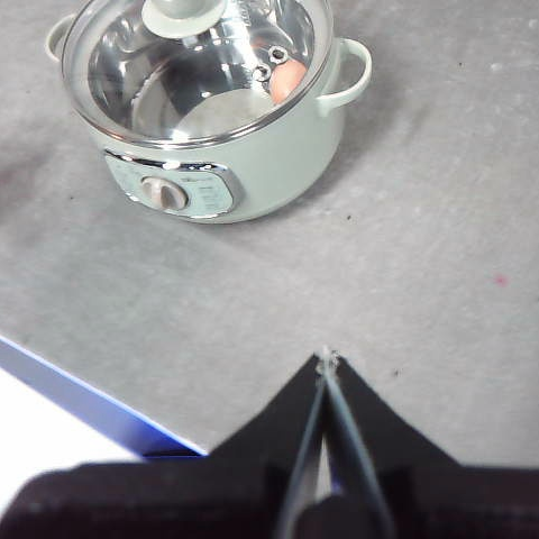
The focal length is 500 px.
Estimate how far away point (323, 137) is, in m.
0.47
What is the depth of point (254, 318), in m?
0.47
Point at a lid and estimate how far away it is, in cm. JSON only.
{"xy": [204, 66], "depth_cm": 53.3}
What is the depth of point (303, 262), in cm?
49.3
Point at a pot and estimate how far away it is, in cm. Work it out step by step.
Pixel: (218, 157)
Endpoints: (78, 112), (343, 112)
Span in pixels = 343 − 78 = 265 px
Real span ≈ 22.5 cm
Distance = focal length × real span / span in pixels = 500 × 22.5 / 265 = 42.5 cm
